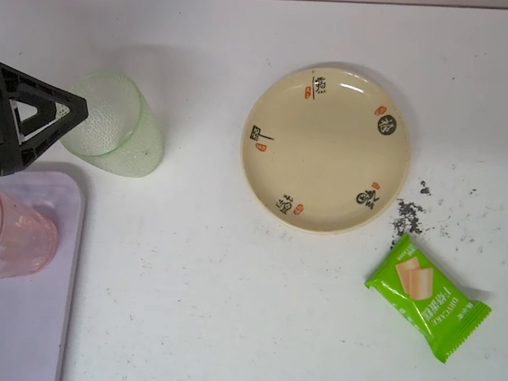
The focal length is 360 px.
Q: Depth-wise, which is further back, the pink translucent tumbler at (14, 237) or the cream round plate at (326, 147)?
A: Between the pink translucent tumbler at (14, 237) and the cream round plate at (326, 147), the greater distance from the camera belongs to the cream round plate.
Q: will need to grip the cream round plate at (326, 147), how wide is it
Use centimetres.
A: The true width of the cream round plate at (326, 147) is 14.8 centimetres.
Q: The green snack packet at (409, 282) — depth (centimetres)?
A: In this image, the depth of the green snack packet at (409, 282) is roughly 29.1 centimetres.
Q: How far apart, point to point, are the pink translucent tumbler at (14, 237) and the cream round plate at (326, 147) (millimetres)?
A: The vector from the pink translucent tumbler at (14, 237) to the cream round plate at (326, 147) has a length of 272 millimetres.
